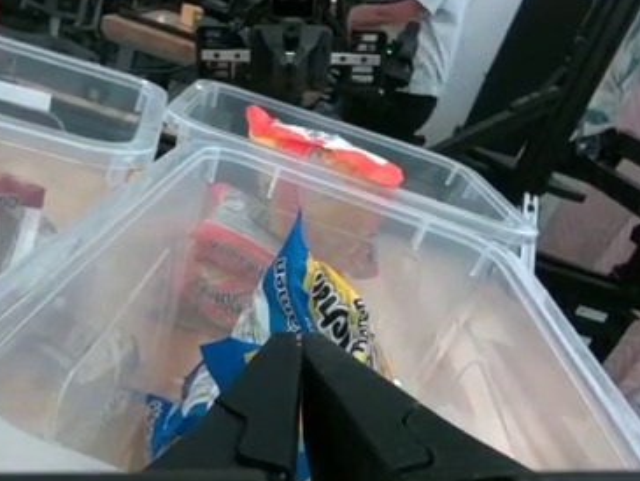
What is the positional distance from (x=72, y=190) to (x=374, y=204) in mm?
165

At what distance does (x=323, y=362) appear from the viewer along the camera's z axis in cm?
8.9

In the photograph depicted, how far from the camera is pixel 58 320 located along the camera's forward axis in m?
0.152

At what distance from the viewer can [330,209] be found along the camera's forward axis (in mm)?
334

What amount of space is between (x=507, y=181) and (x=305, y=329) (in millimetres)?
620

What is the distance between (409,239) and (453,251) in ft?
0.083

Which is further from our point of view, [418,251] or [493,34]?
[493,34]

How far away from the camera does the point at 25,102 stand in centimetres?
37.6

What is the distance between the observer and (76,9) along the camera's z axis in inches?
162.19

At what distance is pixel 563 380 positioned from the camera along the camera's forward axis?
0.726 ft

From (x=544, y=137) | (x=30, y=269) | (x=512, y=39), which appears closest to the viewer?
(x=30, y=269)

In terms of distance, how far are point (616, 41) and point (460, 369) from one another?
0.560m

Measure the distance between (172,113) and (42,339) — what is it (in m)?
0.230

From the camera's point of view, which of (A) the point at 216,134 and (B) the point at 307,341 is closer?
(B) the point at 307,341

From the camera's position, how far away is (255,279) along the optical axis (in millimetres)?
351

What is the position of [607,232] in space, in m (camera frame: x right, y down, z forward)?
(1.392, -0.035, 2.970)

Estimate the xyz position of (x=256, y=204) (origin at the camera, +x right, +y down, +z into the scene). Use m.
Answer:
(-0.037, -0.021, 0.331)

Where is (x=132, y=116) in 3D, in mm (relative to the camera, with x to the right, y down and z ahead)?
(-133, -88, 391)

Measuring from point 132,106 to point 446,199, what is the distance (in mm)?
279

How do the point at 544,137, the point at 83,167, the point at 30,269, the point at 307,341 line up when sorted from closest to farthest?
the point at 307,341
the point at 30,269
the point at 83,167
the point at 544,137

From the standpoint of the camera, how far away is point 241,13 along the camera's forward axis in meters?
0.563

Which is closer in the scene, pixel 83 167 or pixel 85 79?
pixel 83 167

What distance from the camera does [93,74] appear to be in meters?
0.382
